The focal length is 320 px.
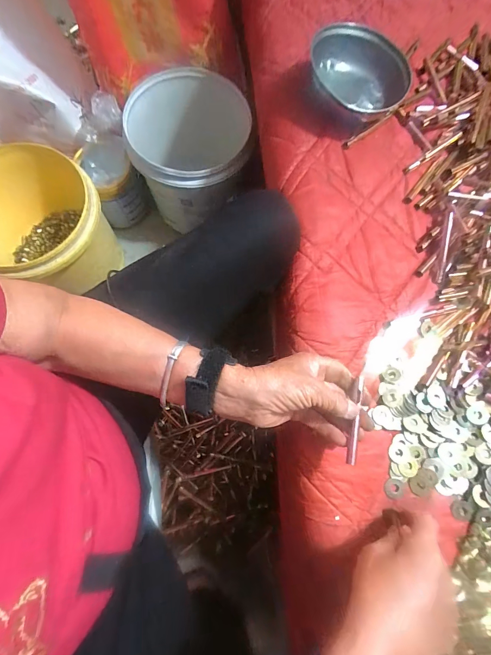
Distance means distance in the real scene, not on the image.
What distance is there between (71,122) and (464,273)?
2.907ft

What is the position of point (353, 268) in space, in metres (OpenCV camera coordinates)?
(0.140, -0.076, 0.412)

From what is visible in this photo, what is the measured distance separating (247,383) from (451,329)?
276 mm

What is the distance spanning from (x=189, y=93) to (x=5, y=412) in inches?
32.98

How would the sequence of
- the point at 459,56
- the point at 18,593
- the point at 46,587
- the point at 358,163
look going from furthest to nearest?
the point at 459,56 → the point at 358,163 → the point at 46,587 → the point at 18,593

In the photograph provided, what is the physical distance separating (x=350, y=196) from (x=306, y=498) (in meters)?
0.381

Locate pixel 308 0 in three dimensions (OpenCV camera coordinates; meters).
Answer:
(0.105, -0.547, 0.536)

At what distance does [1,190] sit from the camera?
0.722 meters

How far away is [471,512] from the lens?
346 millimetres

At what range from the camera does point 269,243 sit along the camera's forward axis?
385 mm

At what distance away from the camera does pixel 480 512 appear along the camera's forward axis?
344 millimetres

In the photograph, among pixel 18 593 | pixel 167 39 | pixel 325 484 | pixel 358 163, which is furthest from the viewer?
pixel 167 39

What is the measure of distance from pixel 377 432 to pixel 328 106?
1.356ft

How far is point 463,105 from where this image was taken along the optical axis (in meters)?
0.454

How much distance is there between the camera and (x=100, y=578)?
0.291 meters

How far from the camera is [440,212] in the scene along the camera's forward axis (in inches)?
17.14

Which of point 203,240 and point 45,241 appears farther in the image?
point 45,241

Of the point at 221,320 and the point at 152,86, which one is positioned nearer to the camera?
the point at 221,320

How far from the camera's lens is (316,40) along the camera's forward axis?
1.444ft

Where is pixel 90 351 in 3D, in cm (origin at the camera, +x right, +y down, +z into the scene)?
(-14.2, 2.3, 29.3)

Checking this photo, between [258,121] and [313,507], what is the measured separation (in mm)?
501

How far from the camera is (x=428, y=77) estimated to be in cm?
48.3

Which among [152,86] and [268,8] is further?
[152,86]
